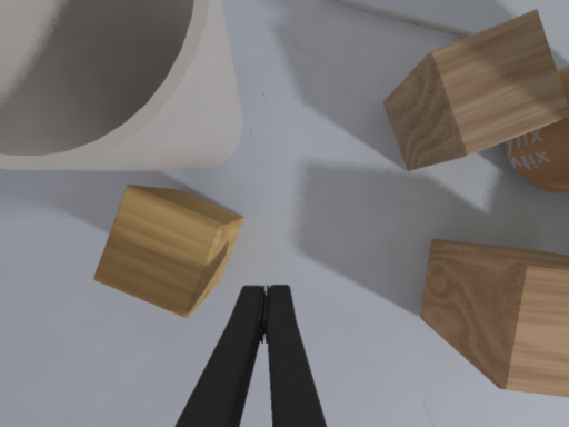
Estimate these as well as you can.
**does the camera sit more than 21 centimetres from the cup at [108, 78]
(yes/no)**
No.

**Looking at this photo, is the block at [502, 311] farther from the camera than the spot at pixel [177, 374]? (yes/no)**
No.

**i need the depth for the cube at [477, 93]
A rough figure will do. Write numbers in words.**
Eight centimetres.

**I'd like the distance from the camera to the spot at pixel [148, 6]. A rough figure will do. Write numbers in words.**
Eight centimetres.

**Estimate the camera's range to the spot at pixel [125, 237]. A rough figure will do. Write numbers in words.**
Nine centimetres.

**Q: distance between the cup at [108, 78] and the cube at [477, 93]? A rough figure will do. Write numbers in words.**
Fifteen centimetres.

**What's the z-distance of the spot at pixel [549, 170] from the camera? A rough figure will do. Write numbers in words.**
Eleven centimetres.

**What's the straight distance from the spot at pixel [125, 237] over to the spot at pixel [300, 235]? A rough figure will do. Write numbers in words.**
Nine centimetres.

